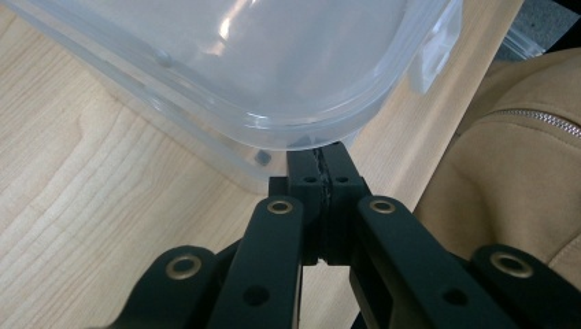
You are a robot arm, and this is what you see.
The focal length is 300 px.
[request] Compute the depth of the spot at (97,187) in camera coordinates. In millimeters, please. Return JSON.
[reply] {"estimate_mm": 213}
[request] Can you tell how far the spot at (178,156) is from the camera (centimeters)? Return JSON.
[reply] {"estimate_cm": 22.7}
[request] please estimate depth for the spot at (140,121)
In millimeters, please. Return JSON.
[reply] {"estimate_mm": 227}
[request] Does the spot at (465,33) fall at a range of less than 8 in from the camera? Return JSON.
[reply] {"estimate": false}
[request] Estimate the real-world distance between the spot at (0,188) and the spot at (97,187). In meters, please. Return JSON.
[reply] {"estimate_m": 0.061}
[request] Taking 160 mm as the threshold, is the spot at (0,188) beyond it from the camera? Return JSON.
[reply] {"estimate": true}
